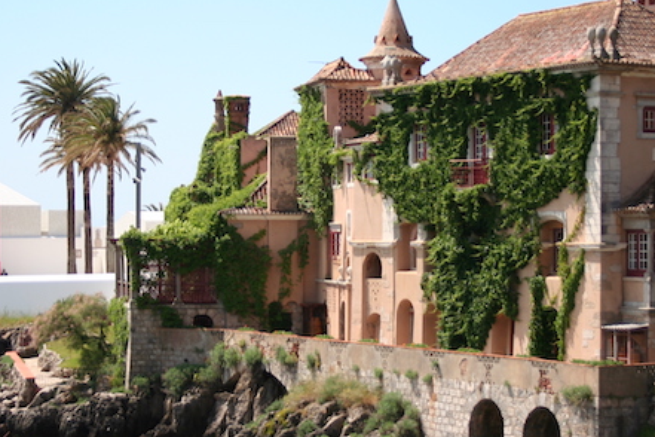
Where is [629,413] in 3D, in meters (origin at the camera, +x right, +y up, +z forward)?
(7.25, -4.70, 38.10)

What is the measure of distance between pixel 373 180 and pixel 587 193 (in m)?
10.8

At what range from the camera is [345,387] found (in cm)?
4605

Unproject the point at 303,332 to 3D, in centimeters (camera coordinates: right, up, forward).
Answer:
(-86, -412, 5731)

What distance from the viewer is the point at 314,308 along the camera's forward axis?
188 feet

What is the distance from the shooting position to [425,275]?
49.0 metres

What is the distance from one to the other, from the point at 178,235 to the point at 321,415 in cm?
1279

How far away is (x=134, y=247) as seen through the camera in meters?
54.9

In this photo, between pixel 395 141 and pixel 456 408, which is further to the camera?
pixel 395 141

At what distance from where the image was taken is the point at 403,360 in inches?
1742

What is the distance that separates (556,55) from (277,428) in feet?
44.4

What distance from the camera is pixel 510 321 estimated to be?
46526 millimetres

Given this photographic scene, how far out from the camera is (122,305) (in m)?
56.3

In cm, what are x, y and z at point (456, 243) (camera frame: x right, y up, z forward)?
(388, -73, 4744)

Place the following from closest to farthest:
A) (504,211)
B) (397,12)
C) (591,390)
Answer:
(591,390), (504,211), (397,12)

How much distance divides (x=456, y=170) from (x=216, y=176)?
17348 millimetres

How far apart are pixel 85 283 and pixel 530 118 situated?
33815mm

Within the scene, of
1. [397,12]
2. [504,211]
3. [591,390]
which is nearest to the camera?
[591,390]

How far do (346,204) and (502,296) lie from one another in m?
10.1

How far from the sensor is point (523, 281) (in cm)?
4550

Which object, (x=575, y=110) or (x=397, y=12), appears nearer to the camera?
(x=575, y=110)

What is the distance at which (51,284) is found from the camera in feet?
241

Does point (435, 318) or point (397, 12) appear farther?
point (397, 12)
